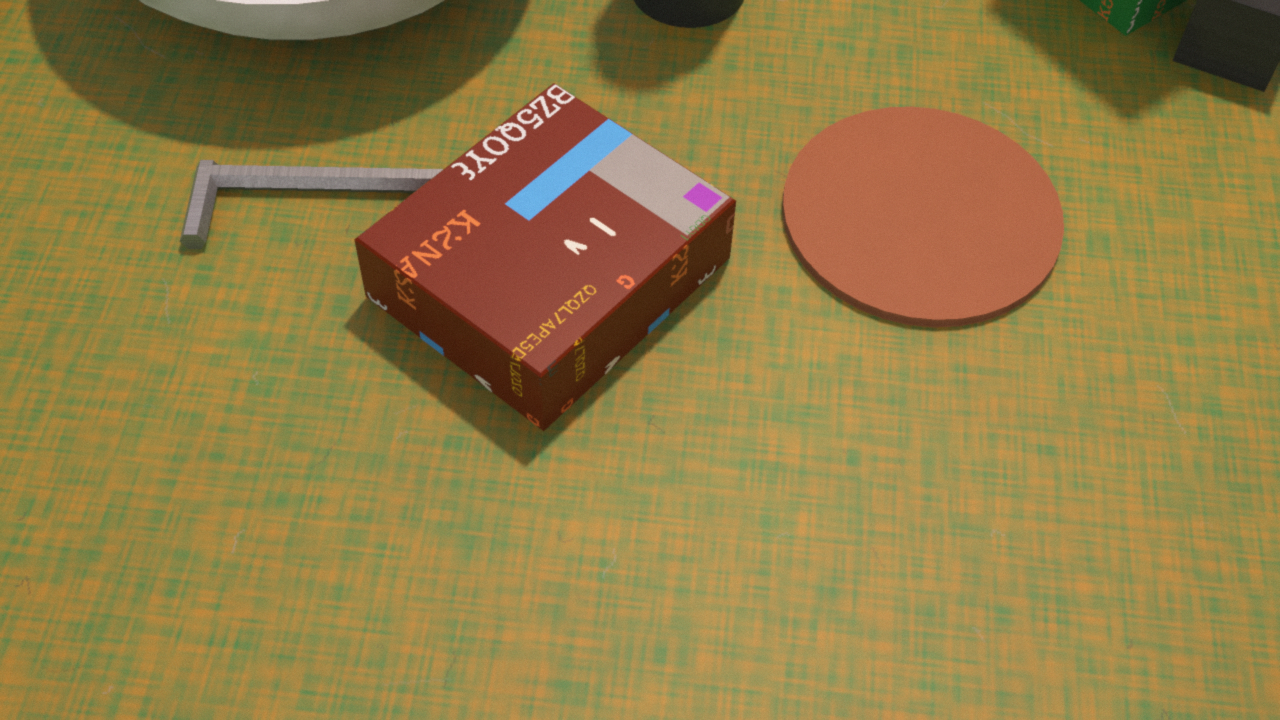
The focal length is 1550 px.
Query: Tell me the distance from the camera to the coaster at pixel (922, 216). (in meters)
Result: 0.495
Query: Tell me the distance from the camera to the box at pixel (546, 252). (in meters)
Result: 0.451
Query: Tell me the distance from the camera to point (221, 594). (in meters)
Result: 0.417
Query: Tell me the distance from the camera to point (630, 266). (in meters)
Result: 0.449
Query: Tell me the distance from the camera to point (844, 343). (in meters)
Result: 0.470
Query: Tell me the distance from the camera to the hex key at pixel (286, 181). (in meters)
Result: 0.496
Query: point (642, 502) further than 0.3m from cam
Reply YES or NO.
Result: YES
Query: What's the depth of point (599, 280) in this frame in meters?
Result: 0.445
